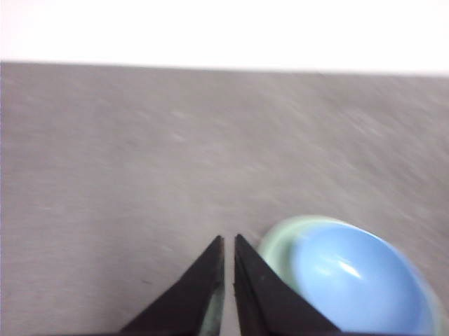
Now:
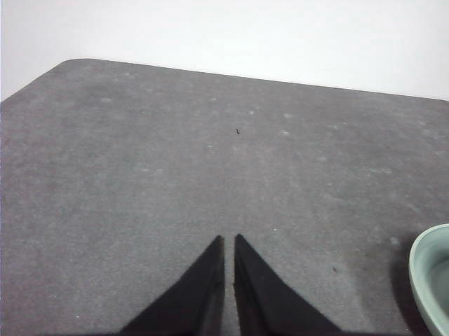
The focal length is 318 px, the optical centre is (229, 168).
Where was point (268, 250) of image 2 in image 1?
[157, 270]
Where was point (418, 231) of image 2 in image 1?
[275, 224]
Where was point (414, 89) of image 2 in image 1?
[296, 67]
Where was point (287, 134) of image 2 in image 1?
[179, 138]
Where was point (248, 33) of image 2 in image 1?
[134, 25]
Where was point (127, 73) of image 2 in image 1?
[8, 79]
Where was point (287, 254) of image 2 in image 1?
[173, 269]
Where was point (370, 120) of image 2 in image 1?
[254, 110]
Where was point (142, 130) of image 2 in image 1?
[33, 159]
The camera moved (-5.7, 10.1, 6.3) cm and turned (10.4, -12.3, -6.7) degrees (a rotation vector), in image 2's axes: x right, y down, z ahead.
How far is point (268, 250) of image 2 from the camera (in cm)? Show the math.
In image 1: (157, 270)
Lens distortion: small
With the camera's turn undone = (157, 270) rotated by (-10.4, 12.3, 6.7) degrees = (208, 328)
Disparity in y = 328 - 250 = 78 px
Pixels from centre = 328 - 168 = 160 px
Depth = (focal length * move down - pixels from centre * move ahead) / disparity = (318 * 10.1 - 160 * 6.3) / 78 = (3211.8 - 1008) / 78 = 2203.8 / 78 = 28.3 cm
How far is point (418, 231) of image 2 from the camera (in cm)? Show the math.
In image 1: (275, 224)
Lens distortion: small
With the camera's turn undone = (275, 224) rotated by (-10.4, 12.3, 6.7) degrees = (341, 301)
Disparity in x = 341 - 418 = -77 px
Pixels from centre = 341 - 229 = 112 px
Depth = (focal length * move right - pixels from centre * move ahead) / disparity = (318 * (-5.7) - 112 * 6.3) / (-77) = (-1812.6 - 705.6) / (-77) = -2518.2 / (-77) = 32.7 cm
